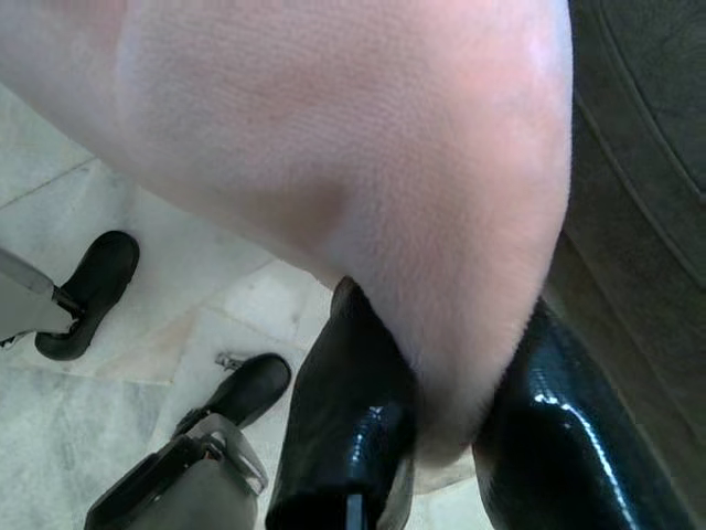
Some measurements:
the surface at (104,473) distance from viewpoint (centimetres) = 61.4
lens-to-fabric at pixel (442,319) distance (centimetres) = 5.8
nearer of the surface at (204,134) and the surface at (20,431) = surface at (204,134)
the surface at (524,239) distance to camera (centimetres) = 5.8
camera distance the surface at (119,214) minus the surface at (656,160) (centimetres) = 30.1
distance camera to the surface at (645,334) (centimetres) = 43.3
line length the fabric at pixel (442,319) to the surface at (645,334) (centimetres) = 47.4
